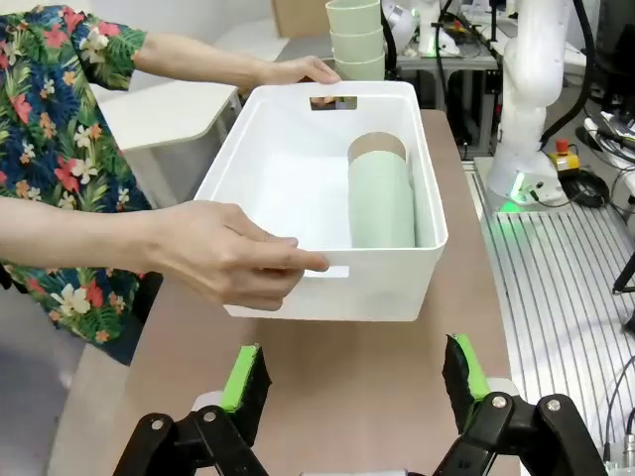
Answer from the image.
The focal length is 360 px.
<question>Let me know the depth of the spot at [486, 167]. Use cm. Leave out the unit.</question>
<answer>95.5</answer>
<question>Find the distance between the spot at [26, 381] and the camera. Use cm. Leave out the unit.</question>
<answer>150.4</answer>
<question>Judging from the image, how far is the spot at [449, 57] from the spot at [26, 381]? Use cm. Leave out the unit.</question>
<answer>304.3</answer>
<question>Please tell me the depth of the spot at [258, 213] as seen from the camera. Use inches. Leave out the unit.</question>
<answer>19.9</answer>
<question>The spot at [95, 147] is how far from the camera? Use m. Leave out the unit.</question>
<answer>0.535</answer>
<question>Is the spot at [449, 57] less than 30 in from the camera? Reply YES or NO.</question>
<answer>NO.</answer>
